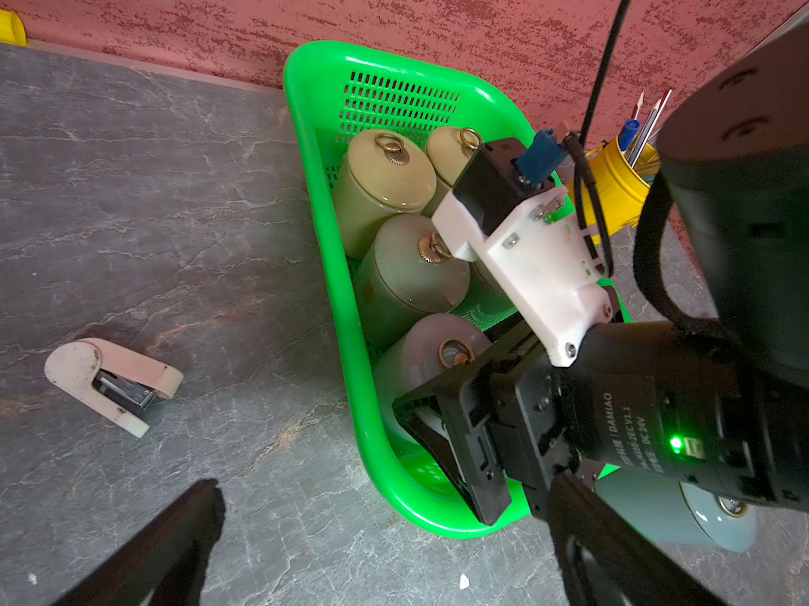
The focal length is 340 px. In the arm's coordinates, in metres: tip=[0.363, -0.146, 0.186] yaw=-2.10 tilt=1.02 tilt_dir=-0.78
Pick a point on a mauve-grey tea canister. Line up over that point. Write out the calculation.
Mauve-grey tea canister: at (429, 346)
Going straight down, the gripper lands at: (291, 498)
Error right in the image ≈ 0.063 m
Error up in the image ≈ 0.081 m
Image right, in the arm's axes = (cos(yaw), sin(yaw)) = (cos(-2.10), sin(-2.10)) = (-0.505, -0.863)
Image up, in the arm's axes = (-sin(yaw), cos(yaw)) = (0.863, -0.505)
Move = error right * image right + error up * image up = 0.063 * (-0.505, -0.863) + 0.081 * (0.863, -0.505) = (0.038, -0.095) m
Target = tip + move = (0.363, -0.146) + (0.038, -0.095) = (0.401, -0.241) m
Distance to move = sqrt(0.038^2 + (-0.095)^2) = 0.102 m
Lined up to begin with (within 0.02 m)? 0.102 >= 0.02, so no
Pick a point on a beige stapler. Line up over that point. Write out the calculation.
Beige stapler: at (114, 383)
Going straight down, the gripper lands at: (291, 498)
Error right in the image ≈ -0.120 m
Error up in the image ≈ 0.059 m
Image right, in the arm's axes = (cos(yaw), sin(yaw)) = (cos(-2.10), sin(-2.10)) = (-0.505, -0.863)
Image up, in the arm's axes = (-sin(yaw), cos(yaw)) = (0.863, -0.505)
Move = error right * image right + error up * image up = -0.120 * (-0.505, -0.863) + 0.059 * (0.863, -0.505) = (0.112, 0.074) m
Target = tip + move = (0.363, -0.146) + (0.112, 0.074) = (0.475, -0.072) m
Distance to move = sqrt(0.112^2 + 0.074^2) = 0.134 m
Lined up to begin with (within 0.02 m)? 0.134 >= 0.02, so no
